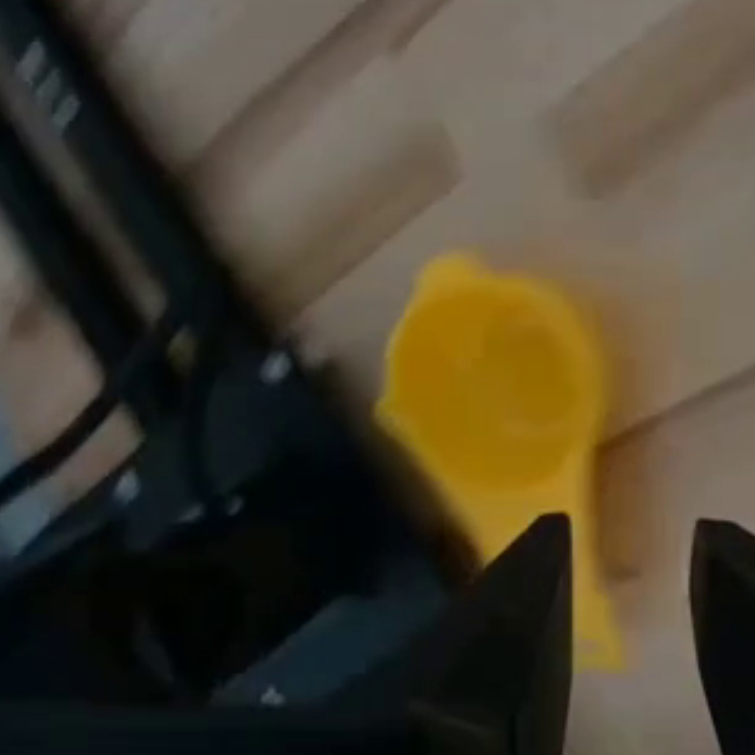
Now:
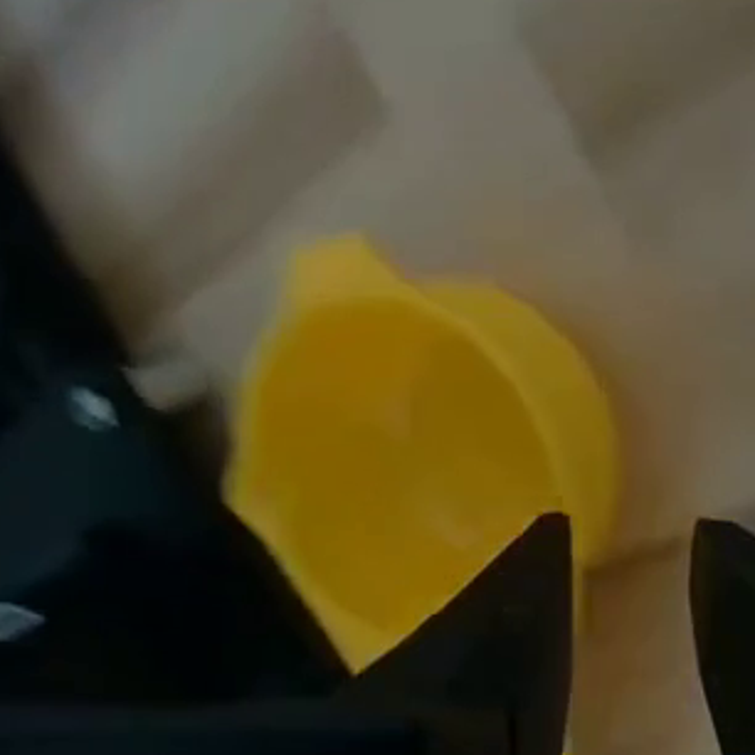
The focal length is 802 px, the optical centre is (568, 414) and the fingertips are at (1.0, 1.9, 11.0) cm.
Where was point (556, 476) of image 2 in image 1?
[581, 390]
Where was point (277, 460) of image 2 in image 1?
[409, 388]
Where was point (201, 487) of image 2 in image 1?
[342, 417]
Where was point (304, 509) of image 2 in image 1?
[428, 416]
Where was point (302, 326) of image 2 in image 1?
[425, 310]
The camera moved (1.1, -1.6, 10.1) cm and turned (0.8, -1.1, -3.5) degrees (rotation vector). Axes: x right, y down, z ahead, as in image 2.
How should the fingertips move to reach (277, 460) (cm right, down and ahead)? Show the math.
In image 1: (409, 388)
Lens distortion: small
Corrected for the turn = (409, 388) rotated by (-0.8, 1.1, 3.5) degrees = (427, 390)
Shift in x = 427 - 277 = 150 px
Pixels from centre = 427 - 568 = -141 px
Depth = (focal length * move right - pixels from centre * move ahead) / shift = (802 * 1.1 - (-141) * 10.1) / 150 = (882.2 - (-1424.1)) / 150 = 2306.3 / 150 = 15.4 cm
Right of the camera = (x - centre x) * depth / focal length = (277 - 568) * 15.4 / 802 = -5.6 cm
Down from the camera = (y - centre y) * depth / focal length = (460 - 414) * 15.4 / 802 = 0.9 cm
Offset = (right, down, depth) - fingertips = (-5.6, 0.9, 15.4) - (1.0, 1.9, 11.0) = (-6.6, -1.0, 4.4) cm
Between the fingers? no
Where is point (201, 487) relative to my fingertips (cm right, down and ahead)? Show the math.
In image 1: (342, 417)
Lens distortion: small
Corrected for the turn = (342, 417) rotated by (-0.8, 1.1, 3.5) degrees = (358, 415)
Shift in x = 358 - 201 = 157 px
Pixels from centre = 358 - 568 = -210 px
Depth = (focal length * move right - pixels from centre * move ahead) / shift = (802 * 1.1 - (-210) * 10.1) / 157 = (882.2 - (-2121)) / 157 = 3003.2 / 157 = 19.1 cm
Right of the camera = (x - centre x) * depth / focal length = (201 - 568) * 19.1 / 802 = -8.7 cm
Down from the camera = (y - centre y) * depth / focal length = (487 - 414) * 19.1 / 802 = 1.7 cm
Offset = (right, down, depth) - fingertips = (-8.7, 1.7, 19.1) - (1.0, 1.9, 11.0) = (-9.7, -0.2, 8.1) cm
Between the fingers? no
